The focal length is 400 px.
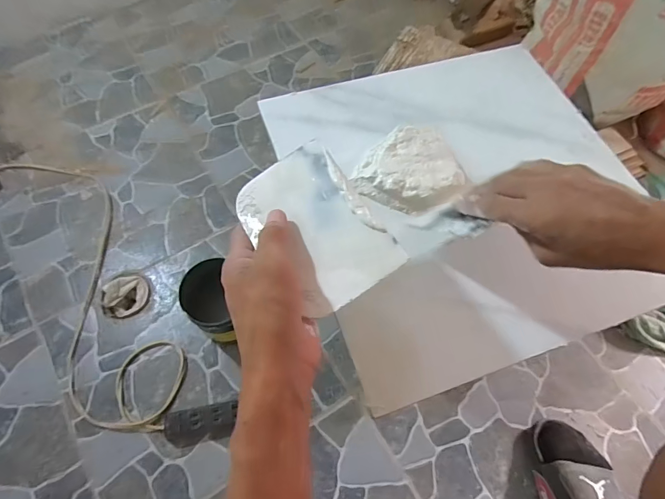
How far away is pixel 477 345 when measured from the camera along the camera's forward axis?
381 mm

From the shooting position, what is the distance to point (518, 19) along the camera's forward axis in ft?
3.248

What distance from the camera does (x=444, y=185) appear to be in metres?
0.419

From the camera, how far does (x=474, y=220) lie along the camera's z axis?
0.349m

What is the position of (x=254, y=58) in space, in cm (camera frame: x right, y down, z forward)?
(-19.5, -47.8, 100.5)

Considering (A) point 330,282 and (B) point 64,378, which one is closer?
(A) point 330,282

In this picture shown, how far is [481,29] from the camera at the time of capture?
39.78 inches

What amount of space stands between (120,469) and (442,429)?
48.8cm

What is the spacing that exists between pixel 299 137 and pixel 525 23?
0.842m

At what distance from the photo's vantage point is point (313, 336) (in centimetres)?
28.8

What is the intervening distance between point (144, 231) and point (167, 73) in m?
0.439

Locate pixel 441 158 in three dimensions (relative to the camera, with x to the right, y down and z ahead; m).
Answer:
(0.120, -0.100, 0.444)

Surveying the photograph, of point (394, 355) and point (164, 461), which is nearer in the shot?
point (394, 355)

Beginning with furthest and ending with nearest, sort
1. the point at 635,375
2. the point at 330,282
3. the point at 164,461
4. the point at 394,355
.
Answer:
the point at 635,375
the point at 164,461
the point at 394,355
the point at 330,282

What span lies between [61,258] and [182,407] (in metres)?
0.365

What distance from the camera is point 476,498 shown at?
59.2 centimetres

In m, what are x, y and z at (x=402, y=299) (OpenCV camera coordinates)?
(0.068, 0.049, 0.391)

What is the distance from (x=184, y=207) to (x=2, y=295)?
34.2cm

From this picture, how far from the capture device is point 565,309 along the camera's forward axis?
405 millimetres

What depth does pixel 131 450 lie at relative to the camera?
600mm

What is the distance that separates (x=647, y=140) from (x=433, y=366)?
85.9cm

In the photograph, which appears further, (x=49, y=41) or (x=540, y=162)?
(x=49, y=41)

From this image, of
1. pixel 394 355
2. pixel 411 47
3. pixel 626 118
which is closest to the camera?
pixel 394 355
